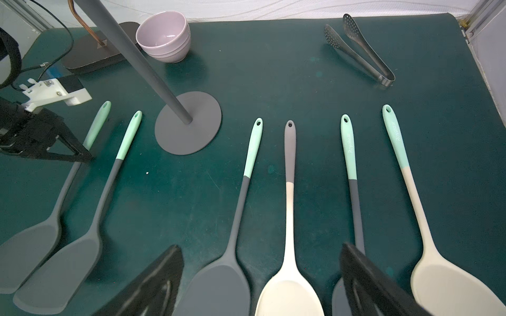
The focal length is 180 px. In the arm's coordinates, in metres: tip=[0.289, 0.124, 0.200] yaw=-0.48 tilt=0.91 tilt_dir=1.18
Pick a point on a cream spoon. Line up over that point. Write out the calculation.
Cream spoon: at (288, 290)
Where the gripper would land: (273, 248)
Error right in the image ~ 0.020 m
Error up in the image ~ -0.044 m
Image right, in the arm's axes = (cos(yaw), sin(yaw)) = (cos(-0.48), sin(-0.48)) = (0.887, -0.462)
Image up, in the arm's axes = (-sin(yaw), cos(yaw)) = (0.462, 0.887)
Move = error right * image right + error up * image up = 0.020 * (0.887, -0.462) + (-0.044) * (0.462, 0.887) = (-0.003, -0.048) m
New position = tip + move = (0.289, 0.124) + (-0.003, -0.048) = (0.286, 0.076) m
Length of the move = sqrt((-0.003)**2 + (-0.048)**2) = 0.048 m
Lined up to begin with (within 0.02 m)? 0.048 >= 0.02, so no
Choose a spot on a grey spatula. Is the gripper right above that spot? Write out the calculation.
Grey spatula: at (219, 284)
Where the gripper would land: (273, 248)
Error right in the image ~ -0.071 m
Error up in the image ~ -0.041 m
Image right, in the arm's axes = (cos(yaw), sin(yaw)) = (cos(-0.48), sin(-0.48)) = (0.887, -0.462)
Image up, in the arm's axes = (-sin(yaw), cos(yaw)) = (0.462, 0.887)
Move = error right * image right + error up * image up = -0.071 * (0.887, -0.462) + (-0.041) * (0.462, 0.887) = (-0.082, -0.004) m
New position = tip + move = (0.289, 0.124) + (-0.082, -0.004) = (0.207, 0.120) m
Length of the move = sqrt((-0.082)**2 + (-0.004)**2) = 0.082 m
Lined up (within 0.02 m)? 0.082 >= 0.02, so no
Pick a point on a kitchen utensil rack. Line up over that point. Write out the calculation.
Kitchen utensil rack: at (189, 123)
Where the gripper would land: (273, 248)
Error right in the image ~ -0.161 m
Error up in the image ~ 0.209 m
Image right, in the arm's axes = (cos(yaw), sin(yaw)) = (cos(-0.48), sin(-0.48)) = (0.887, -0.462)
Image up, in the arm's axes = (-sin(yaw), cos(yaw)) = (0.462, 0.887)
Move = error right * image right + error up * image up = -0.161 * (0.887, -0.462) + 0.209 * (0.462, 0.887) = (-0.046, 0.260) m
New position = tip + move = (0.289, 0.124) + (-0.046, 0.260) = (0.243, 0.384) m
Length of the move = sqrt((-0.046)**2 + 0.260**2) = 0.264 m
Lined up to begin with (within 0.02 m)? 0.264 >= 0.02, so no
